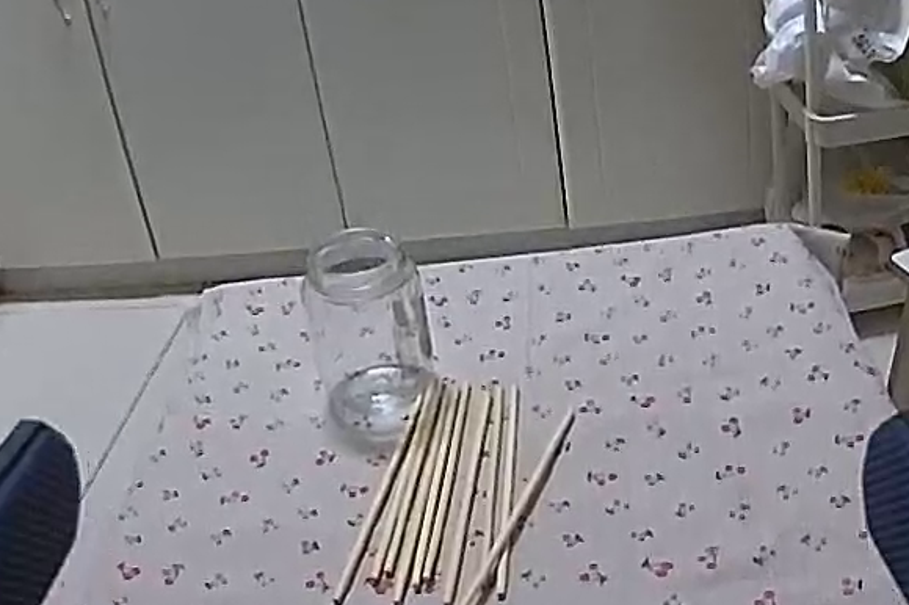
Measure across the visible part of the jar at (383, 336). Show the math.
Physical span ≈ 8.0 cm
Opposite edges: (312, 349), (428, 328)
Span in pixels = sqrt((428 - 312)^2 + (349 - 328)^2) = 118 px
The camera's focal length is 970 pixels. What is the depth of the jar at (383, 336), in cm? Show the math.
Depth = focal length * physical span / span in pixels = 970 * 8.0 / 118 = 65.8 cm
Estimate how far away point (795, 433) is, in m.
0.576
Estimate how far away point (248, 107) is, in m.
1.568
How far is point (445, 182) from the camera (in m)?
1.599
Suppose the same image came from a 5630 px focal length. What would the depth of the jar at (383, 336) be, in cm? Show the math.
Depth = focal length * physical span / span in pixels = 5630 * 8.0 / 118 = 381.7 cm
